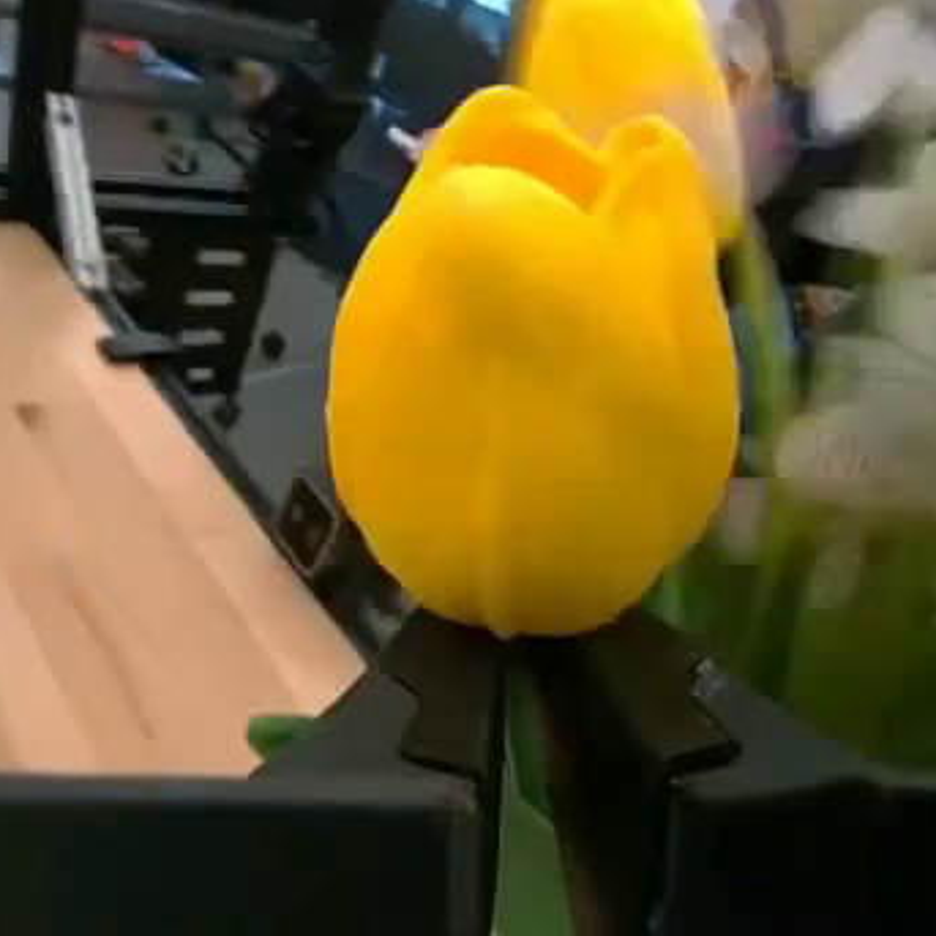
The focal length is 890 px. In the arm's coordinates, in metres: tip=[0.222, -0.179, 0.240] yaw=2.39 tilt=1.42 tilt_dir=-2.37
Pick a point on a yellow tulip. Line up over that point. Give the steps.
Yellow tulip: pixel (536, 402)
Going straight down, the gripper lands: below the picture
Offset right in the picture: about -0.012 m
Offset up in the picture: about -0.014 m (measured in the arm's xy plane; from this camera angle, the point appears above the landing spot)
Picture right, in the arm's axes = (cos(yaw), sin(yaw)) = (cos(2.39), sin(2.39)) = (-0.731, 0.683)
Picture up, in the arm's axes = (-sin(yaw), cos(yaw)) = (-0.683, -0.731)
Move = offset right * picture right + offset up * picture up = -0.012 * (-0.731, 0.683) + (-0.014) * (-0.683, -0.731) = (0.018, 0.002) m
Goal = tip + move = (0.222, -0.179) + (0.018, 0.002) = (0.240, -0.177) m
Distance to move = sqrt(0.018^2 + 0.002^2) = 0.018 m
Lined up before the move (within 0.02 m)? 0.018 < 0.02, so yes
